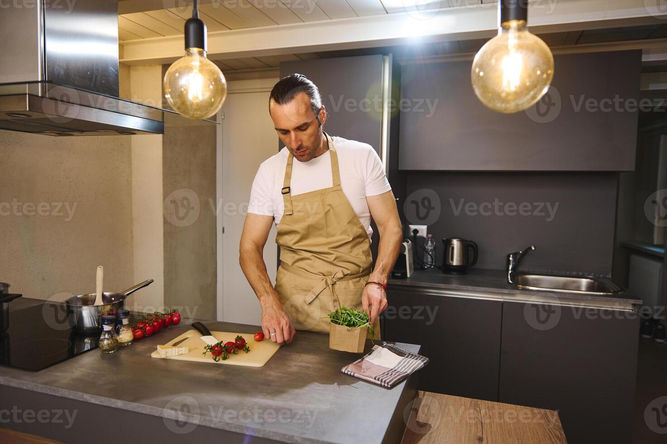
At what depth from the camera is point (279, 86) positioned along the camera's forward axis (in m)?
1.76

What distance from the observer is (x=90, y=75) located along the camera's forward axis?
69.5 inches

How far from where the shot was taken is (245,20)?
2762mm

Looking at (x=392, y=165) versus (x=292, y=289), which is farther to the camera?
(x=392, y=165)

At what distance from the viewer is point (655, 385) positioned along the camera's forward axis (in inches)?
142

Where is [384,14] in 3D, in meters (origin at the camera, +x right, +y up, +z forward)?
(0.30, 1.21, 2.60)

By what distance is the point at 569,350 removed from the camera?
251cm

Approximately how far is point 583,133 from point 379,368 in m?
2.22

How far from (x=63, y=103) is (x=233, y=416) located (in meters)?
1.10

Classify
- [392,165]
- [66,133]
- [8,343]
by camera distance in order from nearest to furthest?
[8,343]
[66,133]
[392,165]

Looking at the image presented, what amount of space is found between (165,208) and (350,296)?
212cm

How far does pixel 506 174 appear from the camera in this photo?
127 inches

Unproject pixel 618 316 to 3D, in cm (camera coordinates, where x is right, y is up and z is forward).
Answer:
(157, -52, 245)

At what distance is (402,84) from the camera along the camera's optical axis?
10.0ft

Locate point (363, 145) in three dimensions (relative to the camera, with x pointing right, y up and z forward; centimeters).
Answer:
(14, 35, 203)

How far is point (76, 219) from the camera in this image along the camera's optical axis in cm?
296

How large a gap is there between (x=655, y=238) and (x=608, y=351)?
12.9ft

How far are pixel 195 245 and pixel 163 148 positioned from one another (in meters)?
0.89

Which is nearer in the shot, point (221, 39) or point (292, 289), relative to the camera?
point (292, 289)

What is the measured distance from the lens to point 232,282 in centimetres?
411

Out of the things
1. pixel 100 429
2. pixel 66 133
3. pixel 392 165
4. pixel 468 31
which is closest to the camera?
pixel 100 429

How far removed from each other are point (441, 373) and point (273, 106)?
1.91 m
